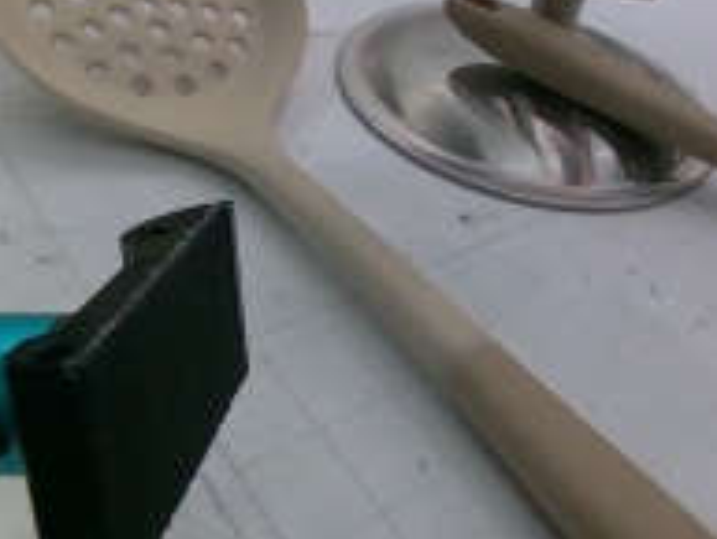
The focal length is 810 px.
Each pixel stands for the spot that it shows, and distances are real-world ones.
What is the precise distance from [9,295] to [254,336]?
58 mm

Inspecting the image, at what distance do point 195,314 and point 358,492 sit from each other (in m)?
0.092

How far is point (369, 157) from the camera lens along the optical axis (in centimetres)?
26.2

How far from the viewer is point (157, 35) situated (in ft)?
0.869

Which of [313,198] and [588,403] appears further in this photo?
[313,198]

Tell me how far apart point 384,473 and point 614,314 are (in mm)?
85

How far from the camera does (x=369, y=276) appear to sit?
0.204 meters

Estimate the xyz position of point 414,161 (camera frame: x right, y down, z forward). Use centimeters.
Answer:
(1.9, -3.6, 26.4)

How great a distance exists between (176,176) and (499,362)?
0.378 ft

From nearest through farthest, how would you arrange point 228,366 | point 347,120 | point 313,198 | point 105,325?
point 105,325 < point 228,366 < point 313,198 < point 347,120

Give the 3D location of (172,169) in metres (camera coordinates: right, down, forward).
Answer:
(-0.054, -0.030, 0.246)

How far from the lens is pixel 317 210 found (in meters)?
0.220

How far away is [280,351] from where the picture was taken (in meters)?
0.199

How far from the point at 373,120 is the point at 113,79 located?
0.082m

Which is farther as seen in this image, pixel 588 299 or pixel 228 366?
pixel 588 299

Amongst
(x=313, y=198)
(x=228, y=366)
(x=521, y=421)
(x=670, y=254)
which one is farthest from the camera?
(x=670, y=254)

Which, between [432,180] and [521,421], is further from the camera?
[432,180]

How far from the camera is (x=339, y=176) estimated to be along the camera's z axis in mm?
252

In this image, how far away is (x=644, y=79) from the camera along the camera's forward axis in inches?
10.49

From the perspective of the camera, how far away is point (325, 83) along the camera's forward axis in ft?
0.960

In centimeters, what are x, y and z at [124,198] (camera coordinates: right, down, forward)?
(-6.4, -2.0, 23.3)

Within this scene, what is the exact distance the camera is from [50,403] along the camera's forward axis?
0.071m

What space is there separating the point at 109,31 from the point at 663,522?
0.696 ft
